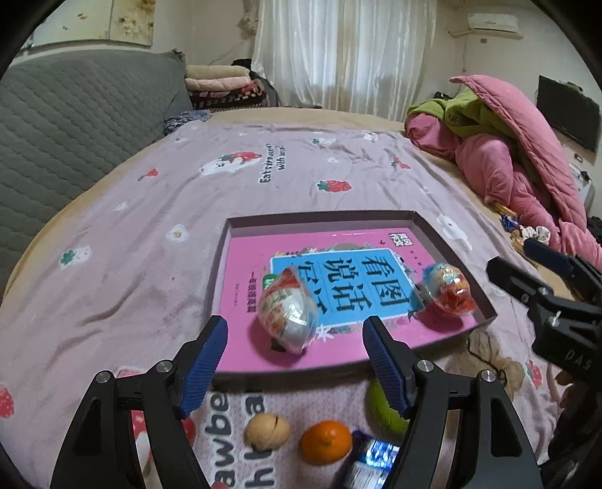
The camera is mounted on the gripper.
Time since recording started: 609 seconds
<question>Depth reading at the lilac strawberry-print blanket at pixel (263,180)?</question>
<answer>approx. 46.8 centimeters</answer>
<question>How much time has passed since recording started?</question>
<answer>609 seconds</answer>
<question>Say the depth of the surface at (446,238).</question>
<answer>approx. 34.7 centimeters</answer>
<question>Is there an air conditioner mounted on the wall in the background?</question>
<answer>Yes, a white air conditioner is mounted high on the wall.</answer>
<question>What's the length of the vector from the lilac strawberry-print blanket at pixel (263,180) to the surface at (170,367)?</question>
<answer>approx. 44.7 centimeters</answer>
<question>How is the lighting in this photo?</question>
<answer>The room is brightly lit, with daylight coming through the curtained window.</answer>
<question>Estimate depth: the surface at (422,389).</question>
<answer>approx. 6.2 centimeters</answer>
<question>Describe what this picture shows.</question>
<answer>A gripper reaches over a bed with a patterned sheet, where a shallow box with a pink and blue base holds two wrapped round items, with a few small objects lying in front of it.</answer>
